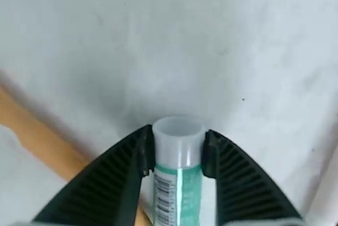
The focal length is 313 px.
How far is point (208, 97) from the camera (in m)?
0.142
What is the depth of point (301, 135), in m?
0.152
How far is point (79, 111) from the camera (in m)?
0.143
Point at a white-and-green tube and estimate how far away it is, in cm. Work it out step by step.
Location: (176, 187)
Edges: (153, 187), (201, 187)
Size in pixels = 201 - 153 = 48 px
Physical size ≈ 2.0 cm
Depth = focal length · physical size / size in pixels = 313 · 2.0 / 48 = 13.0 cm
